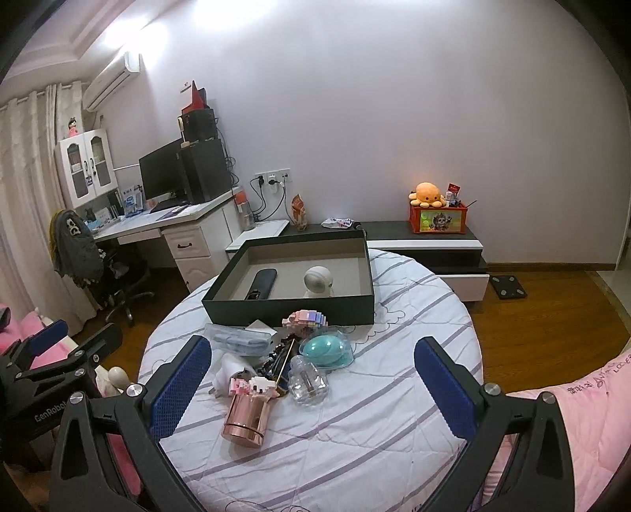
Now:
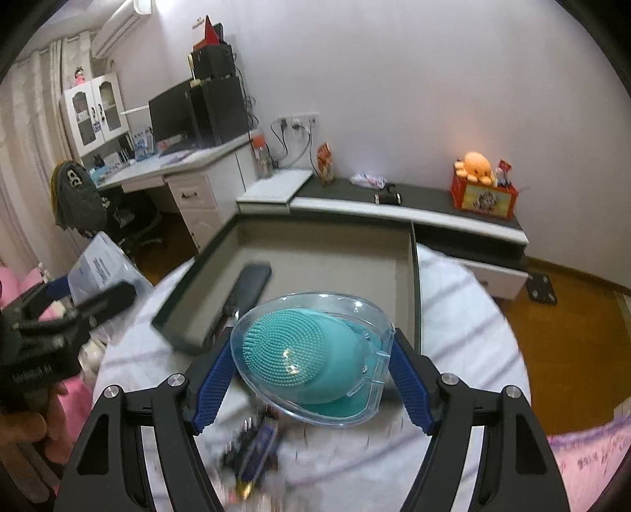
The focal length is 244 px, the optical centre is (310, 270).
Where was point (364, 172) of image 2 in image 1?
[334, 217]
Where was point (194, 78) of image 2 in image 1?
[184, 139]
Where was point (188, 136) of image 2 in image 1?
[176, 194]
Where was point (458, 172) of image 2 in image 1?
[412, 202]
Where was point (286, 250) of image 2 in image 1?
[283, 262]
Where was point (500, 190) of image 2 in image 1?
[451, 208]
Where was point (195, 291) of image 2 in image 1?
[226, 287]
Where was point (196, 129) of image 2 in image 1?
[187, 187]
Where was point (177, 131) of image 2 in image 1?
[166, 189]
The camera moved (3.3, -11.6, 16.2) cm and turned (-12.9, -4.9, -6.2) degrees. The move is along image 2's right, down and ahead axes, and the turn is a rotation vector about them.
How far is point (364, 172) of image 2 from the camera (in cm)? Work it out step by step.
Same point in image 1: (334, 217)
Lens distortion: too large to triangulate
Estimated depth: about 126.7 cm
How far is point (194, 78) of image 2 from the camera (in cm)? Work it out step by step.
Same point in image 1: (184, 139)
Lens distortion: too large to triangulate
Estimated depth: about 83.9 cm
